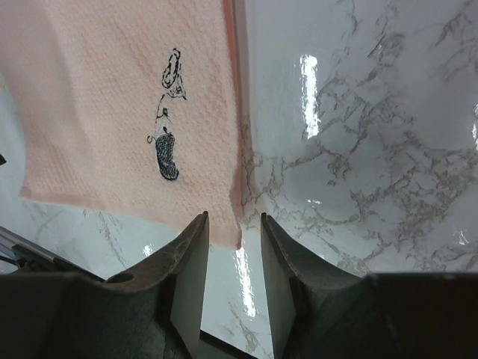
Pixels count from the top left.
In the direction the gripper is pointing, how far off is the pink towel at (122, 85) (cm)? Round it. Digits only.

10

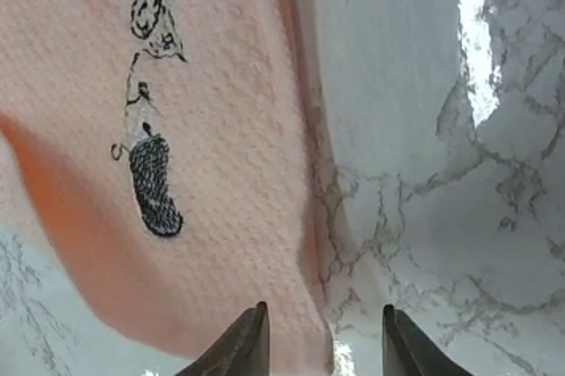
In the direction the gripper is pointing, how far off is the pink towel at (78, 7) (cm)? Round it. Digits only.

8

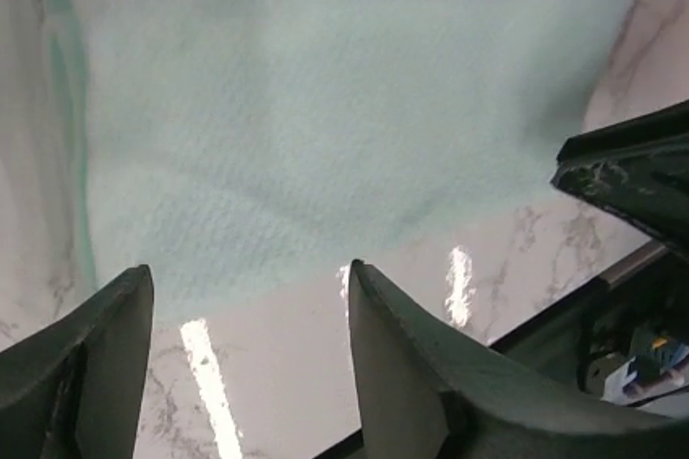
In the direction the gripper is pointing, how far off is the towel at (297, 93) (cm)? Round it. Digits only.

10

